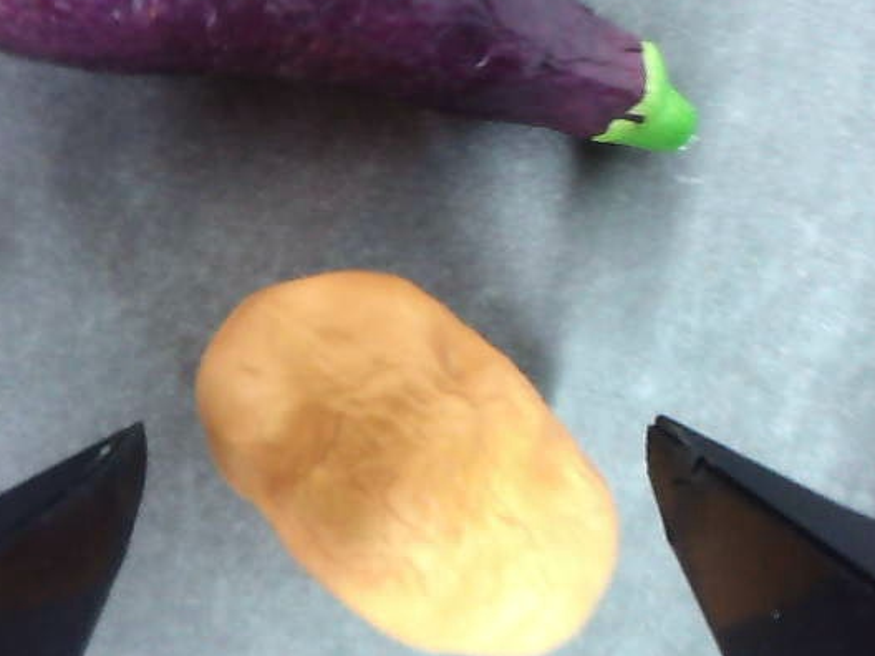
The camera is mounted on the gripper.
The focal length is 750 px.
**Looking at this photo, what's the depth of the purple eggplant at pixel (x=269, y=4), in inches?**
Approximately 5.4 in

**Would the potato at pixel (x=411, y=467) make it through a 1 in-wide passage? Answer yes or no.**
No

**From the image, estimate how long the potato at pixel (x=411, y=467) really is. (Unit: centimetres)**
Approximately 9.1 cm

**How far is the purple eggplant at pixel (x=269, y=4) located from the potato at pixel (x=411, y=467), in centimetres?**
Approximately 8.7 cm

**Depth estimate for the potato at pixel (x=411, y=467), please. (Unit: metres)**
Approximately 0.131 m

